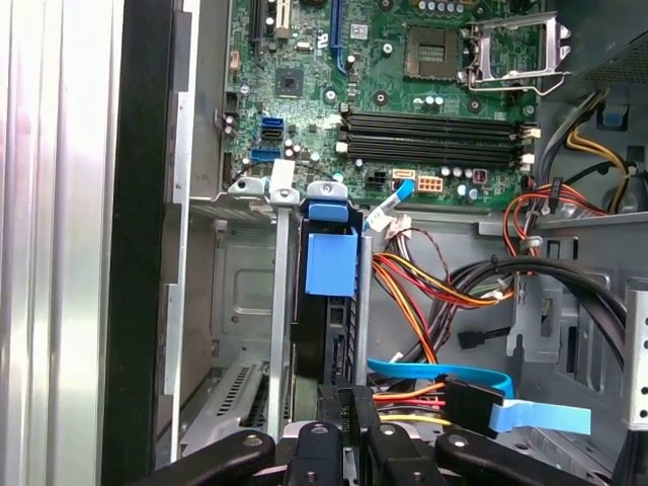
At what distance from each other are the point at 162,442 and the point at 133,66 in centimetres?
14.9

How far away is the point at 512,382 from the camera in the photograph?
33.3 cm

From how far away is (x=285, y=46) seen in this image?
31.3 centimetres

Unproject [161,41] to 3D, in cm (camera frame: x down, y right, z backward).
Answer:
(-8.0, -6.3, -15.3)

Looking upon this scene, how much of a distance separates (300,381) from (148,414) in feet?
0.20

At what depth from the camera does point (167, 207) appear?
15.8cm

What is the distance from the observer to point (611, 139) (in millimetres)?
334

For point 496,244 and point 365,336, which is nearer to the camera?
point 365,336

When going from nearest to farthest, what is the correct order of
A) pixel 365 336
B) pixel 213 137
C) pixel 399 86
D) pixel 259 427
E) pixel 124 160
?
pixel 124 160, pixel 365 336, pixel 259 427, pixel 213 137, pixel 399 86

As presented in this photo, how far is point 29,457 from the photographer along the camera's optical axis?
0.32m

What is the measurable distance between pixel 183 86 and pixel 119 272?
7.8 centimetres

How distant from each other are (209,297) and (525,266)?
23.1cm

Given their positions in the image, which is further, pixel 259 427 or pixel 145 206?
pixel 259 427

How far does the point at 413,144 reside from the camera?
31.3 centimetres

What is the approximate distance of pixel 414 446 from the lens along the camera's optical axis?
0.336 ft

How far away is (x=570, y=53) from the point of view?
0.966 feet

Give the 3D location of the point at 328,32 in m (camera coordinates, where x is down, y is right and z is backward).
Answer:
(-0.170, 0.003, -0.314)

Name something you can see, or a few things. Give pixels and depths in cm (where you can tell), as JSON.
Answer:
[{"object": "flat blue data cable", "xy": [437, 371]}, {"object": "disk", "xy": [324, 343], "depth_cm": 17.8}]
